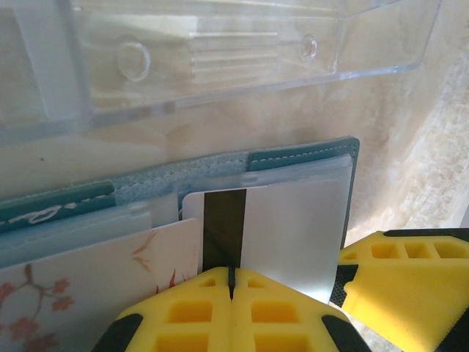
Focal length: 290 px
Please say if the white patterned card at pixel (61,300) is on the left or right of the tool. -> left
